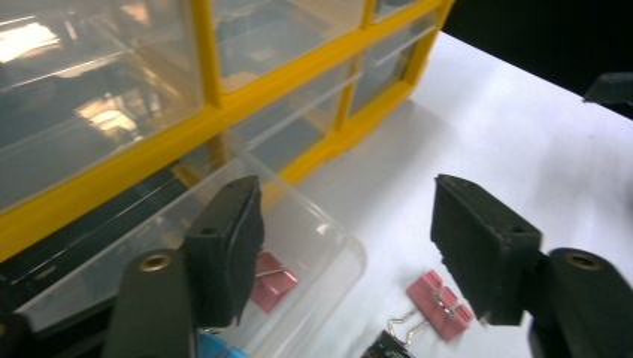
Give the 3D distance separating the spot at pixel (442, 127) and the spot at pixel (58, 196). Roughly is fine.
That's roughly 34 centimeters.
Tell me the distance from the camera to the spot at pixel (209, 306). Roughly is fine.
Estimated at 7 centimeters.
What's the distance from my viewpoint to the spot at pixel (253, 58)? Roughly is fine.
Looks like 16 centimeters.
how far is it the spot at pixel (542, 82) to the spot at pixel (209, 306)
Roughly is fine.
Around 52 centimeters, point to point.
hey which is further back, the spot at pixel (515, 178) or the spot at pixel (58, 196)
The spot at pixel (515, 178) is the more distant one.
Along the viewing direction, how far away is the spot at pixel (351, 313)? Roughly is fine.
22 centimeters or so.
